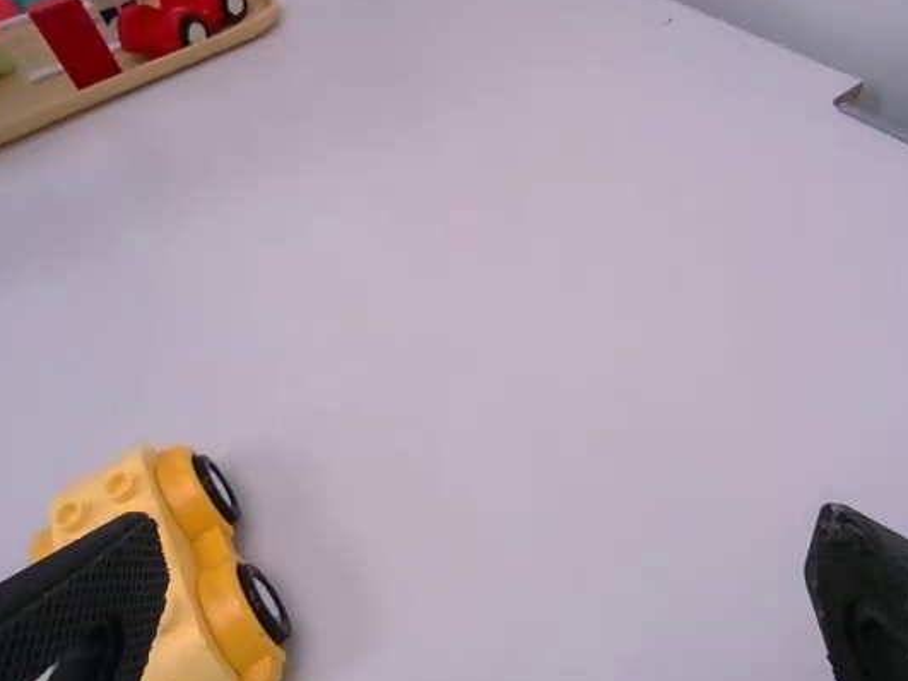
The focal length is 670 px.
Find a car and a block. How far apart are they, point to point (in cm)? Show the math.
Car: at (197, 5), depth ≈ 47.8 cm
Block: at (60, 17), depth ≈ 41.9 cm
Gap in the image plane ≈ 7.0 cm
Depth gap = 47.8 - 41.9 = 5.9 cm
Total distance = √(gap in the image plane² + depth gap²) = √(7.0² + 5.9²) = 9.2 cm
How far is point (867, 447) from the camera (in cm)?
22.6
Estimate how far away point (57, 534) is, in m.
0.20
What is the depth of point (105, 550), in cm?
8.1
